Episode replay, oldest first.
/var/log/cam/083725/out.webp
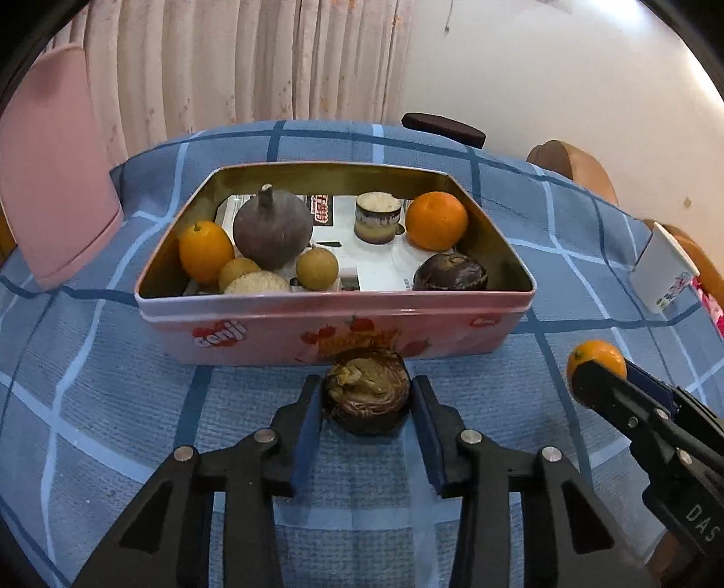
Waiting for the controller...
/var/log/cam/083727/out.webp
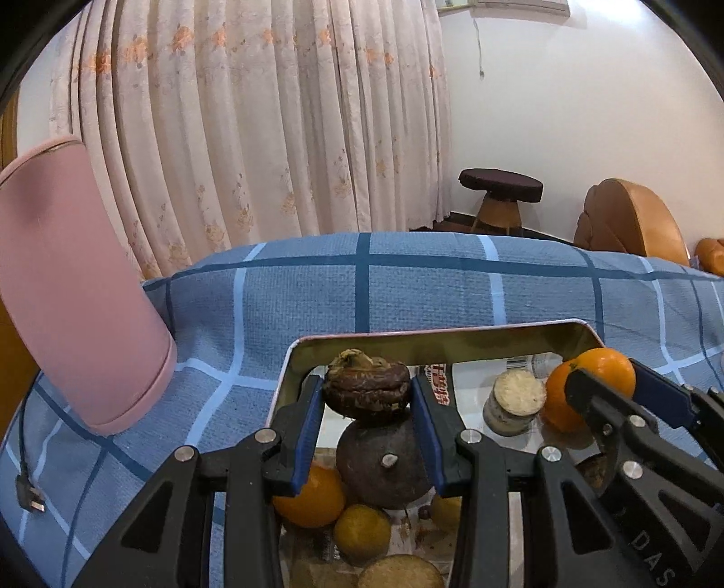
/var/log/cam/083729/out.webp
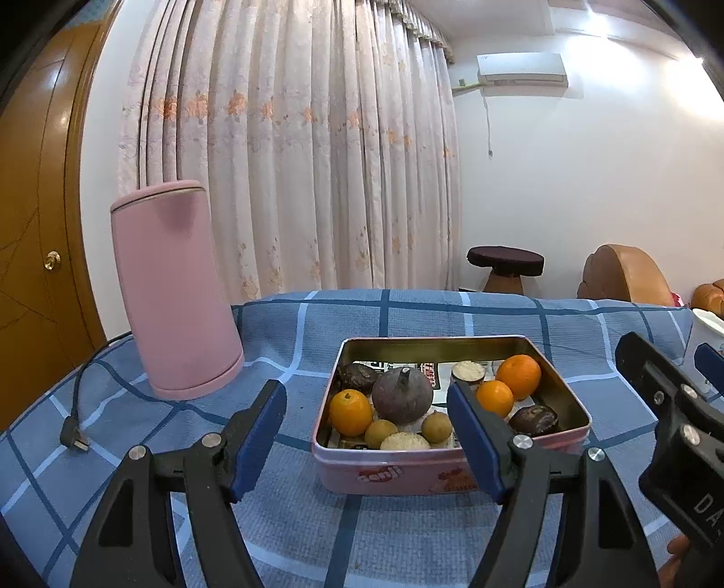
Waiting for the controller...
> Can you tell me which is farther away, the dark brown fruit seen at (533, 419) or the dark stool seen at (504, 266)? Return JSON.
{"value": "dark stool"}
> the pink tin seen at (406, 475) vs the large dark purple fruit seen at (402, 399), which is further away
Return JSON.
{"value": "large dark purple fruit"}
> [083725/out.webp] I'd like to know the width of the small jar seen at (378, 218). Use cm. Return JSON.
{"value_cm": 3.2}
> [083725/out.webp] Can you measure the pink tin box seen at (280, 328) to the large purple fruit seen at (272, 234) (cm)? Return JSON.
{"value_cm": 6.5}
